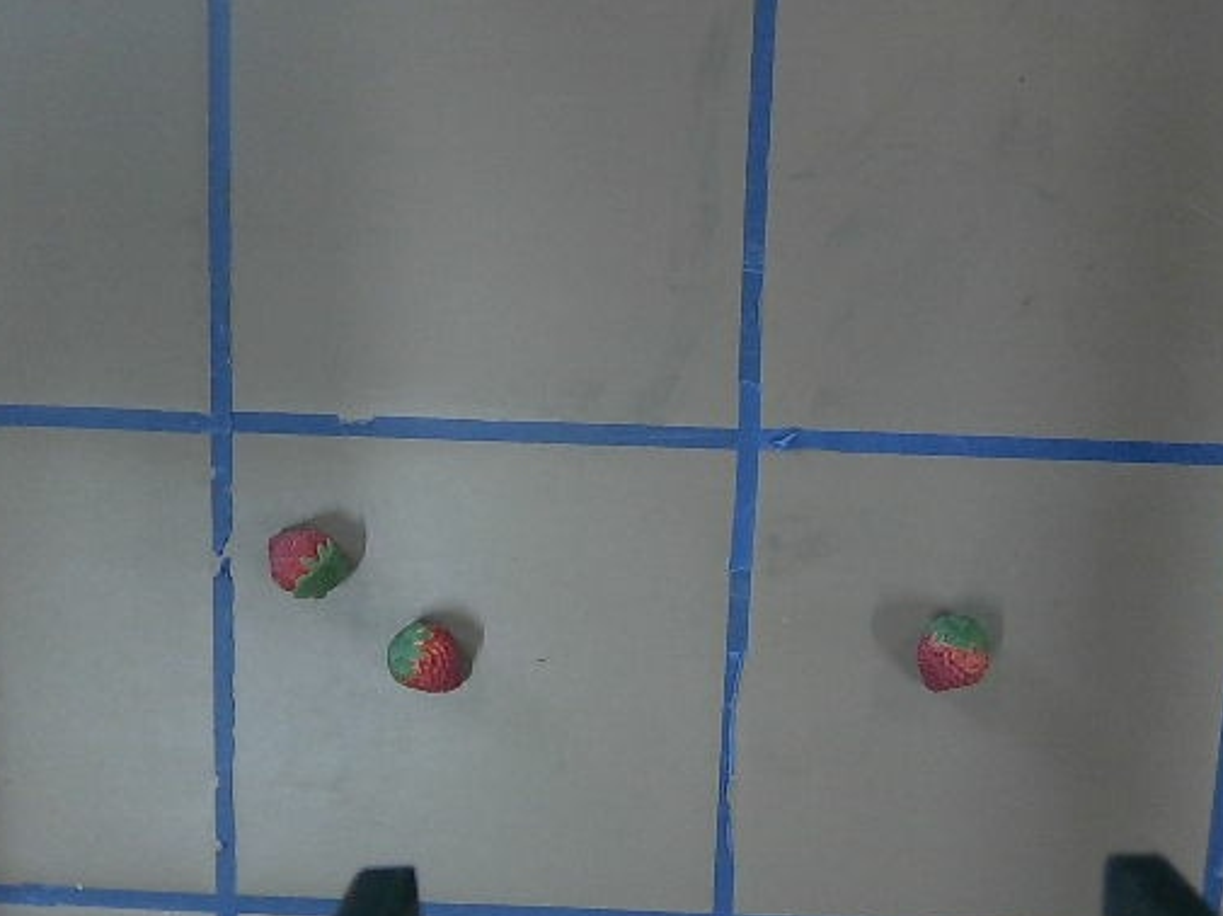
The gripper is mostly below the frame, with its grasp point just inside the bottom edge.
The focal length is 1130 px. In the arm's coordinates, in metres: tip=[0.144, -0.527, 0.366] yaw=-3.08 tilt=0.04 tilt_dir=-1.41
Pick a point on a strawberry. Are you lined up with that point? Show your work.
Strawberry: at (427, 660)
Going straight down, the gripper lands at: (707, 556)
Offset right in the picture: about -0.128 m
Offset up in the picture: about -0.040 m
Picture right, in the arm's axes = (cos(yaw), sin(yaw)) = (cos(-3.08), sin(-3.08)) = (-0.998, -0.062)
Picture up, in the arm's axes = (-sin(yaw), cos(yaw)) = (0.062, -0.998)
Move = offset right * picture right + offset up * picture up = -0.128 * (-0.998, -0.062) + (-0.040) * (0.062, -0.998) = (0.125, 0.048) m
New position = tip + move = (0.144, -0.527) + (0.125, 0.048) = (0.269, -0.479) m
Distance to move = sqrt(0.125^2 + 0.048^2) = 0.134 m
Lined up (within 0.02 m)? 0.134 >= 0.02, so no
